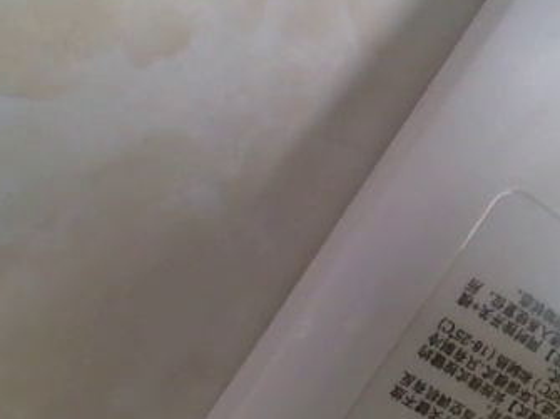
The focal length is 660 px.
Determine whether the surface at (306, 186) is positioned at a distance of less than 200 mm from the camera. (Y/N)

Y.

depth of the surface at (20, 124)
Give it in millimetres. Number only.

93

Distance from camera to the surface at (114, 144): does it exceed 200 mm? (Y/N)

N.

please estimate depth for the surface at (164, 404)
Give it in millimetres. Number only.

99

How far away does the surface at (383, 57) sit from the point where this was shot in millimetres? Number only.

95

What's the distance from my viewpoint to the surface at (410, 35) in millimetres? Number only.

95

